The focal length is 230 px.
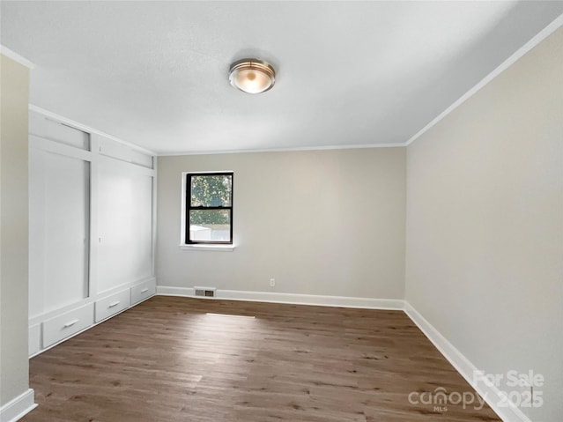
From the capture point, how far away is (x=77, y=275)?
8.94 ft

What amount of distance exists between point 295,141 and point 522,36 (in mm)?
2353

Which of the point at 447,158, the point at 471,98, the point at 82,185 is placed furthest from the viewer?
the point at 82,185

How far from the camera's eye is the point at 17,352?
1578 millimetres

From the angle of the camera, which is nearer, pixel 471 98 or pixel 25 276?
pixel 25 276

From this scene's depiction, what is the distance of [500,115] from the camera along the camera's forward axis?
1.64 meters

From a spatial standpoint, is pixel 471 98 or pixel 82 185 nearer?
pixel 471 98

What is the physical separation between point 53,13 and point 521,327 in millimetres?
3184

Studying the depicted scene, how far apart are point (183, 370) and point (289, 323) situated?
1.34m

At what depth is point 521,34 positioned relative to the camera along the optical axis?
1.33 meters

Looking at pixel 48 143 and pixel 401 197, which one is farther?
pixel 401 197

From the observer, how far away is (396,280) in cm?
345

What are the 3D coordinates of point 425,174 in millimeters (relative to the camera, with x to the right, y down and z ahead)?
(1735, -433, 2802)

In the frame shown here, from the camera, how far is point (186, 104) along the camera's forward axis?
219 centimetres

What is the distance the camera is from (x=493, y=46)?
1420 mm

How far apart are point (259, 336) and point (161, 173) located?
310 centimetres

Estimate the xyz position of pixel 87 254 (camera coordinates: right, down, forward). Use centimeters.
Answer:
(-237, 53, 286)

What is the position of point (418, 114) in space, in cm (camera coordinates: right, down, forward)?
(144, -101, 245)

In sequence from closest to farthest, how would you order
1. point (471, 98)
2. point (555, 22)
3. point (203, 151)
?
point (555, 22)
point (471, 98)
point (203, 151)

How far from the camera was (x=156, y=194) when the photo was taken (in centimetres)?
405

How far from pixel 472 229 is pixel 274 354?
2119 mm

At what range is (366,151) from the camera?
3.54m

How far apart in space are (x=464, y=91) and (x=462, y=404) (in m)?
2.45
